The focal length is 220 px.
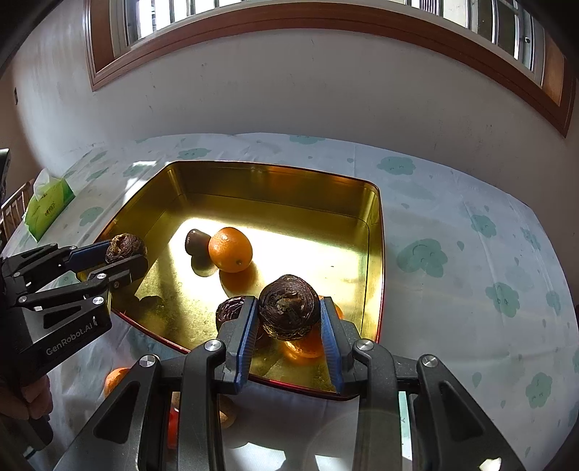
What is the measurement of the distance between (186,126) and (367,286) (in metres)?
0.632

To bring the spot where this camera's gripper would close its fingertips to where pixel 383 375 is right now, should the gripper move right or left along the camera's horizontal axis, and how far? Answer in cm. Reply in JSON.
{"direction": "right", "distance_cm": 3.0}

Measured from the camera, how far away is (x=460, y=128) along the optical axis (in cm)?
33.4

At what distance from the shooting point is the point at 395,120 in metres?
0.387

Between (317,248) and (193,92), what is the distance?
55.1 centimetres

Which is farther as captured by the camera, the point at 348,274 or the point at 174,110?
the point at 174,110

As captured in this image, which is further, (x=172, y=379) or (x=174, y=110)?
(x=174, y=110)

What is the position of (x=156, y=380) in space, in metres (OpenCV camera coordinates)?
(-0.045, 0.046, 0.056)

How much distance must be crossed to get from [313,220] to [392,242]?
0.084 metres

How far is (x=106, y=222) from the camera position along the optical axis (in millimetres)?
239

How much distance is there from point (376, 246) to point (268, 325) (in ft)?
0.331

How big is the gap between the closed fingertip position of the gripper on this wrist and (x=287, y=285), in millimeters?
19

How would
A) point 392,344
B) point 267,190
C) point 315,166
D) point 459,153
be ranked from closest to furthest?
point 392,344 → point 267,190 → point 315,166 → point 459,153

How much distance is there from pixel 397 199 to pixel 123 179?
1.472 ft

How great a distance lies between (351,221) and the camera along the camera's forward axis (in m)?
0.223

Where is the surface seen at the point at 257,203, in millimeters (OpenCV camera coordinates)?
(-35, -47, 245)

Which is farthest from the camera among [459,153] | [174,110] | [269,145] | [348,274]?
[174,110]

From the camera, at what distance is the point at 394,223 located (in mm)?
226

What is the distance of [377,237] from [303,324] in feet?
0.305

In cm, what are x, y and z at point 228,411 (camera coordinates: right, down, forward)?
(-3.5, 9.8, 10.2)

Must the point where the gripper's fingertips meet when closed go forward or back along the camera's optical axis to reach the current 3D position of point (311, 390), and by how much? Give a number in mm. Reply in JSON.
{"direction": "back", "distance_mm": 43}

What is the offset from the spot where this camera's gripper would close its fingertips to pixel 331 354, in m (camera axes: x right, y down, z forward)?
(0.017, 0.008, -0.047)

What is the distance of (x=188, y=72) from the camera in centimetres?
40.4

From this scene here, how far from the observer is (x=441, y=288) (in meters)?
0.170

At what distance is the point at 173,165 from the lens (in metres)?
0.229

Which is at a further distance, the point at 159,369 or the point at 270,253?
the point at 270,253

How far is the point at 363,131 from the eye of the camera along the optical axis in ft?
1.415
